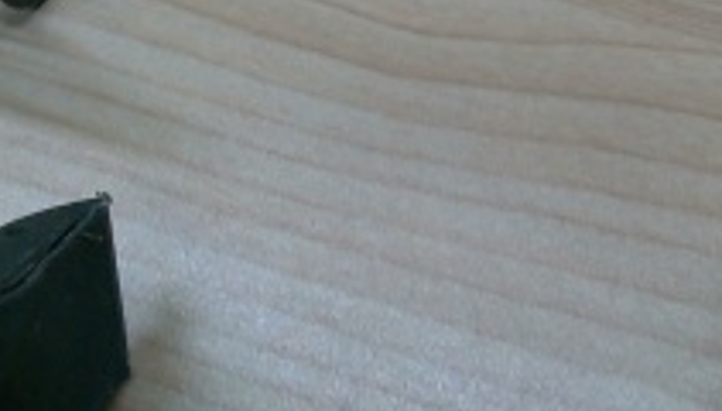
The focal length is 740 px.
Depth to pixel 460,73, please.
4.5 inches
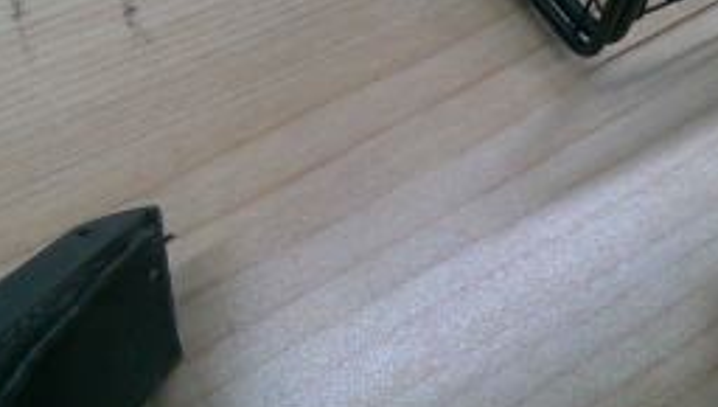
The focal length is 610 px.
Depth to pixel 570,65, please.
4.6 inches
